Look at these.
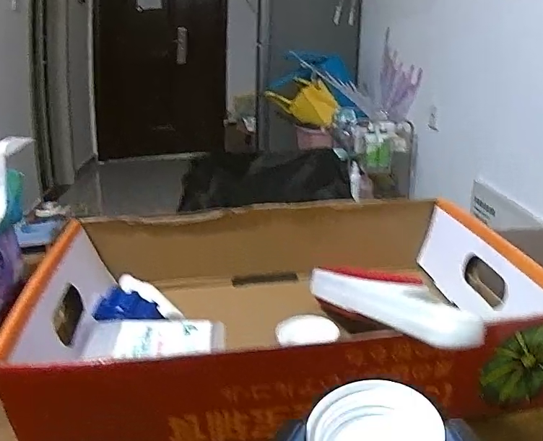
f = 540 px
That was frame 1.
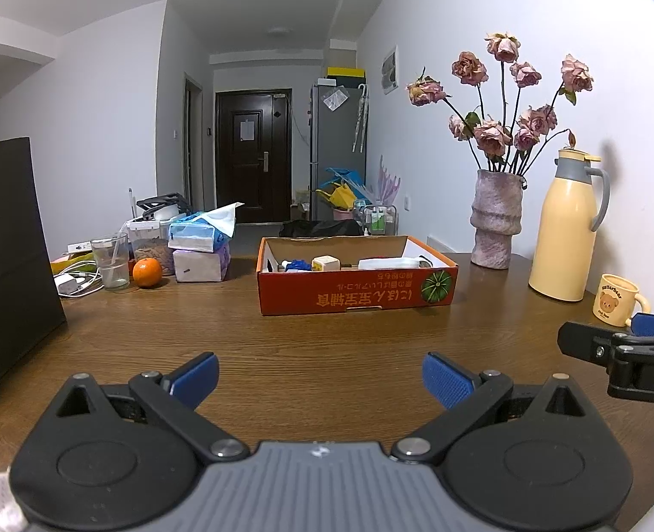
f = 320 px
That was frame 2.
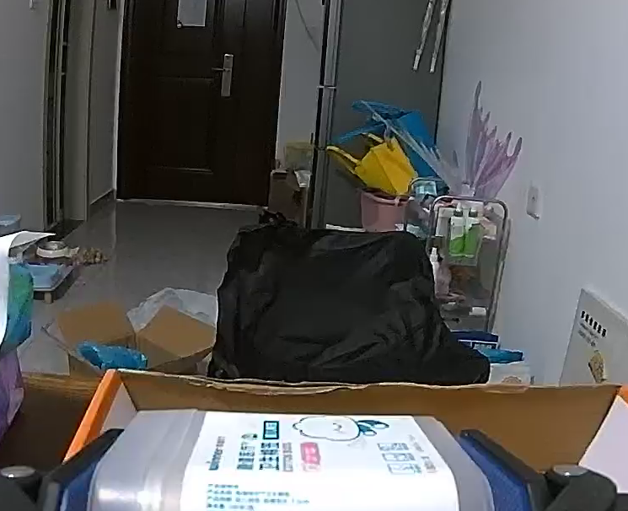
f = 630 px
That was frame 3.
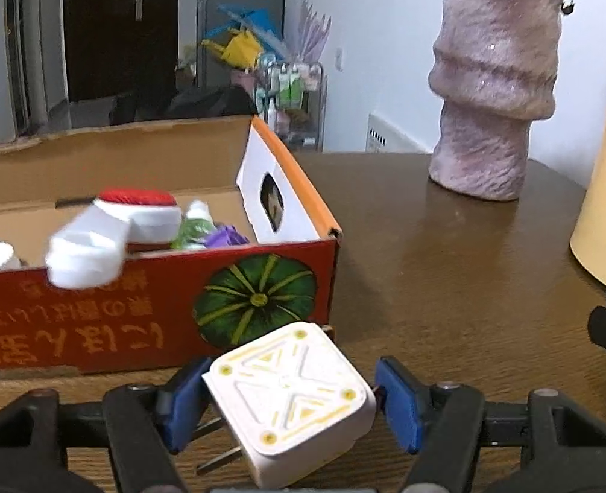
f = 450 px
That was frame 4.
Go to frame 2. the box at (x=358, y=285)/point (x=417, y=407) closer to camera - point (x=417, y=407)
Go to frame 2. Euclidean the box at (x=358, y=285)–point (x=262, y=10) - 358.0 centimetres
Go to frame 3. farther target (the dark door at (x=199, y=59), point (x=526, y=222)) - the dark door at (x=199, y=59)
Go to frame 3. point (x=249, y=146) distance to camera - 459.6 centimetres
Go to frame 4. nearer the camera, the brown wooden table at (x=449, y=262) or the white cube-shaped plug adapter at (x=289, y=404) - the white cube-shaped plug adapter
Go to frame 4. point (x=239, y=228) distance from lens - 35.4 centimetres
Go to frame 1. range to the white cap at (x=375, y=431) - 14.6 centimetres
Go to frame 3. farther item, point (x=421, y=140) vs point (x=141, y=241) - point (x=141, y=241)
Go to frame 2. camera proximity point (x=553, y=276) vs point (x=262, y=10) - point (x=553, y=276)
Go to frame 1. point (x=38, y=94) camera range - 341.1 centimetres
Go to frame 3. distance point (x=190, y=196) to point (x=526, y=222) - 326.9 centimetres
